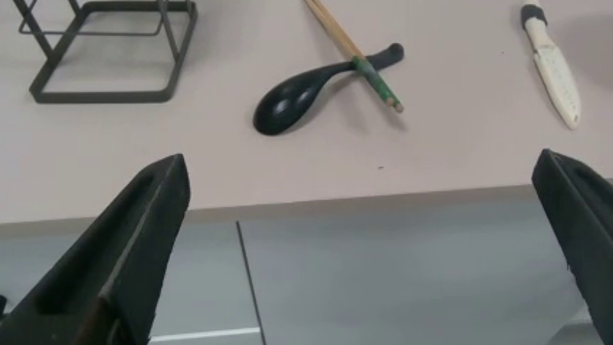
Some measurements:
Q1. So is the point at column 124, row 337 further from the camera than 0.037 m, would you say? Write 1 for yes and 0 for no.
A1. 1

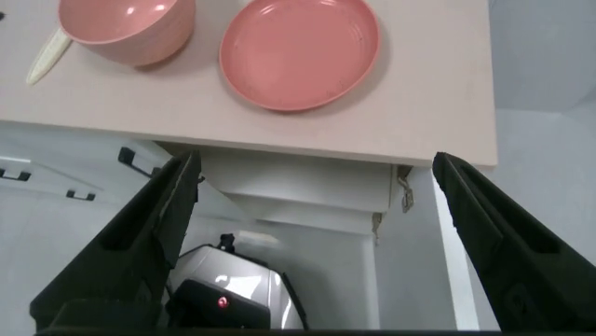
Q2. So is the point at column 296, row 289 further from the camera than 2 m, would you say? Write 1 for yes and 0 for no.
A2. 0

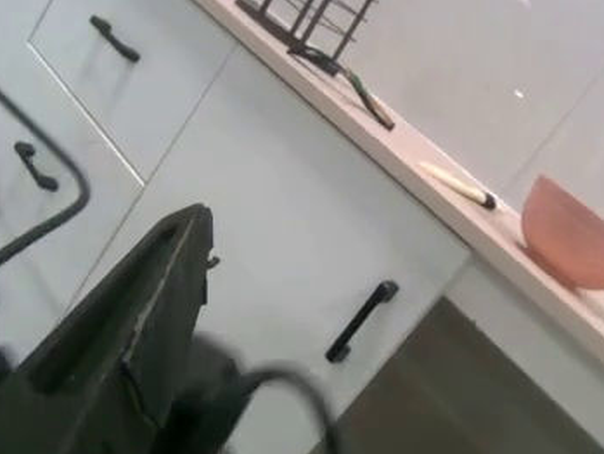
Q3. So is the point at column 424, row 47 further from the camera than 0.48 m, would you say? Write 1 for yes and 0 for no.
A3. 1

